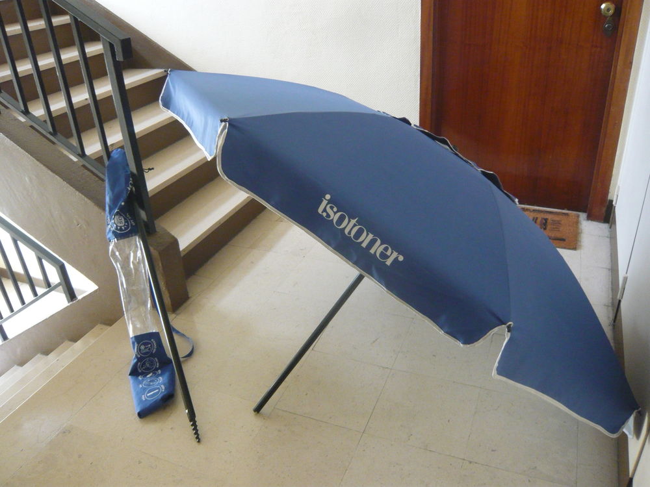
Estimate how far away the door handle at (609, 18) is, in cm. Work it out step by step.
Edge pixels: (608, 1), (608, 35)
Physical span ≈ 15.1 cm
Span in the image = 35 - 1 = 34 px
Focal length ≈ 530 px
Depth = focal length × physical span / span in the image = 530 × 15.1 / 34 = 235.4 cm
